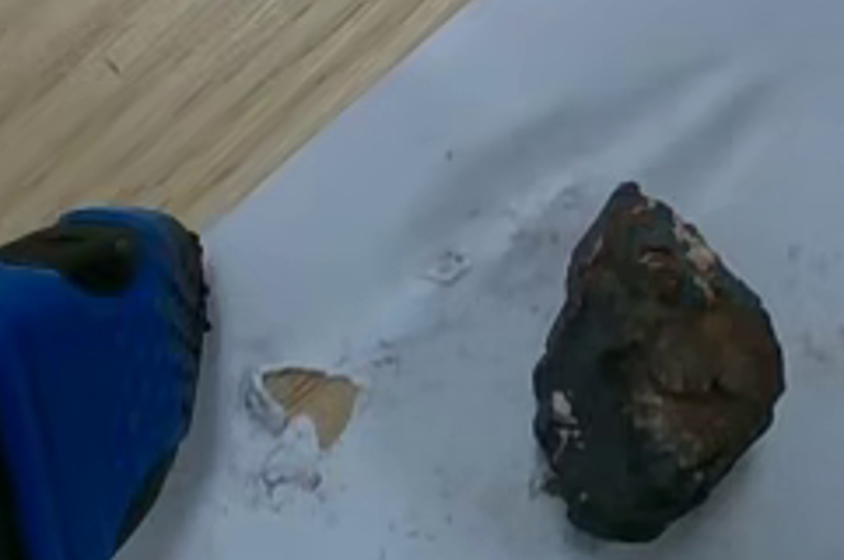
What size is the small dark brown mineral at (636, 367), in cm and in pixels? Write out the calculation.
Real size ≈ 2.2 cm
Opposite edges: (548, 456), (731, 273)
Size in pixels = √((731 − 548)² + (456 − 273)²) = 259 px
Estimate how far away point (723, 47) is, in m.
0.12
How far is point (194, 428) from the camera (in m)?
0.12
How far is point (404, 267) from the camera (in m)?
0.12
